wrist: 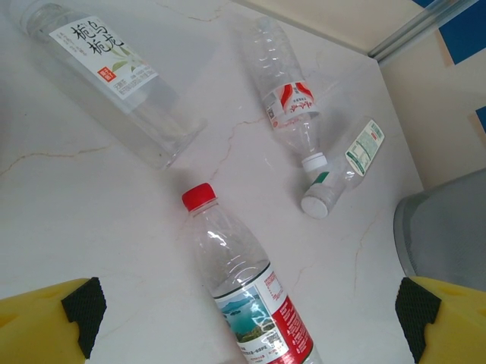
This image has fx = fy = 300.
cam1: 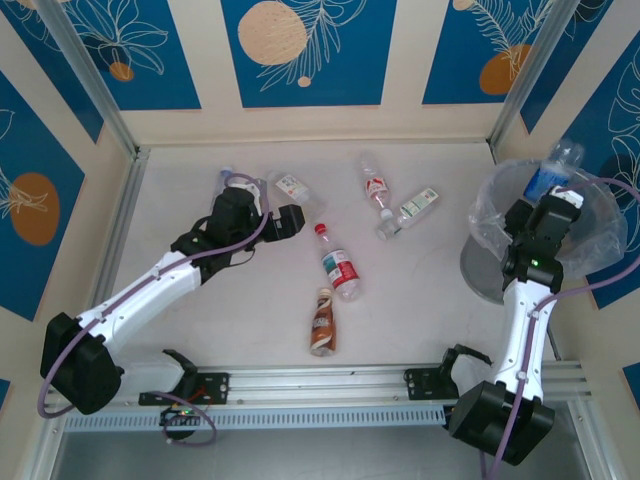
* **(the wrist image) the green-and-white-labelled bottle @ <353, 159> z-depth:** 41.5 centimeters
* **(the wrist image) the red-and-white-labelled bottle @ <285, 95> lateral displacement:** 5.1 centimeters right
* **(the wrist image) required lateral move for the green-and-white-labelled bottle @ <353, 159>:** Right
